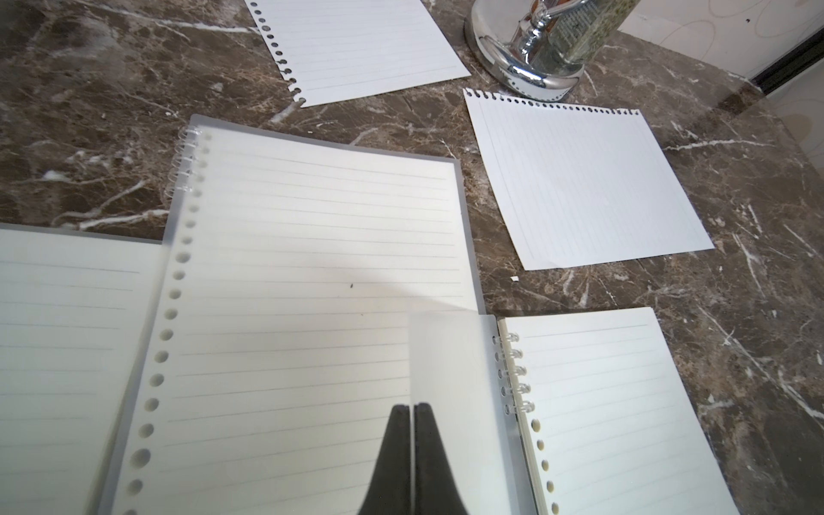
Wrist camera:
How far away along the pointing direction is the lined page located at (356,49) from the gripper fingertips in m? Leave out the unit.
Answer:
0.251
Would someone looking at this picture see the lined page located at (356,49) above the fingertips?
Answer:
yes
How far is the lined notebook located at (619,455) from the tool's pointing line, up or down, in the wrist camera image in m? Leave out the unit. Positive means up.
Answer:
-0.102
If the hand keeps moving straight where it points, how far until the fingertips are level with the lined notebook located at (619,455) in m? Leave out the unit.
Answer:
0.049
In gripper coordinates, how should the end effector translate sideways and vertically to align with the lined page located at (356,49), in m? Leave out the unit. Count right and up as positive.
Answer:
(-0.047, 0.127)
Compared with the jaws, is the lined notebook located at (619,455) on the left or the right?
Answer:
right
